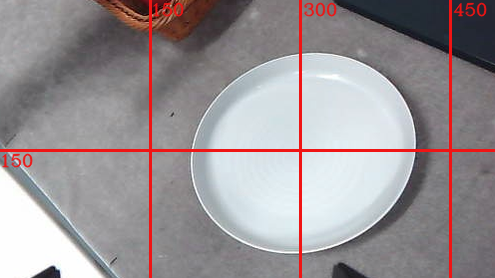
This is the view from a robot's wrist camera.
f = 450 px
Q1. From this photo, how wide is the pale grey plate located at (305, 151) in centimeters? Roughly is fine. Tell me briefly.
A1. About 18 cm, judging by the image.

